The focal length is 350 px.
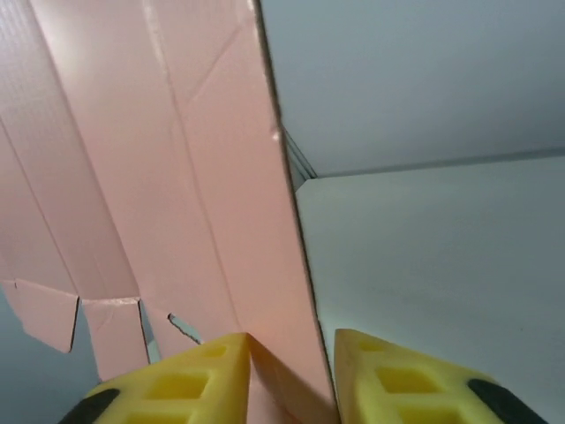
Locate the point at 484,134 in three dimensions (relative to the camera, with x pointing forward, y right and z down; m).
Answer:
(0.525, 0.307, -0.119)

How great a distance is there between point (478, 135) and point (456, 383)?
56.2cm

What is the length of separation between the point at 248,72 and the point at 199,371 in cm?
6.1

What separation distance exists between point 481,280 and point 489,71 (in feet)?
0.917

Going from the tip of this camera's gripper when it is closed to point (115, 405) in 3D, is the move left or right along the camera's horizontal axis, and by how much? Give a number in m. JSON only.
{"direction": "left", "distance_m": 0.030}

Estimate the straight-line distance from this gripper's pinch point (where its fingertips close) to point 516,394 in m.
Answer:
0.285

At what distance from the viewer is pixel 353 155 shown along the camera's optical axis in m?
0.772

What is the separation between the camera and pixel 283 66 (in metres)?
0.722

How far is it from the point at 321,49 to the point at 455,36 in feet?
0.789

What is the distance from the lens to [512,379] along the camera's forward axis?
28.6 centimetres

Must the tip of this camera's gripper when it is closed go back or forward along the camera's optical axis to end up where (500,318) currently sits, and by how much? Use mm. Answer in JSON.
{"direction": "forward", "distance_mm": 237}

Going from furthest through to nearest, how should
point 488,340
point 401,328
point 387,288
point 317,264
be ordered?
point 317,264 → point 387,288 → point 401,328 → point 488,340

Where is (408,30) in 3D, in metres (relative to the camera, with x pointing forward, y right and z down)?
(0.490, 0.177, -0.260)

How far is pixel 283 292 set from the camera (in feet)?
0.263

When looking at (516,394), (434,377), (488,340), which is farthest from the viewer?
(488,340)

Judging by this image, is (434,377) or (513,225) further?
(513,225)

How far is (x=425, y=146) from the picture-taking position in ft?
2.027

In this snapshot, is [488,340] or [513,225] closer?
[488,340]

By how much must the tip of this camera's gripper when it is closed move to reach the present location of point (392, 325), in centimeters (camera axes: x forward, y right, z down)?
(30.6, 12.4, 9.6)

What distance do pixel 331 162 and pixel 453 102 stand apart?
0.363 metres

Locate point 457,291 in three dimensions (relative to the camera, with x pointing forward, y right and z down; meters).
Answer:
(0.383, 0.193, 0.088)

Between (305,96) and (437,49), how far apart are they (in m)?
0.312

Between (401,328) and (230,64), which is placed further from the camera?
(401,328)

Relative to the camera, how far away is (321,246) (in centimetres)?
62.2

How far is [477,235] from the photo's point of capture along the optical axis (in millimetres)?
426

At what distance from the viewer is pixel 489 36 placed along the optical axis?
0.425 meters

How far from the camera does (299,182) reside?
3.147 ft
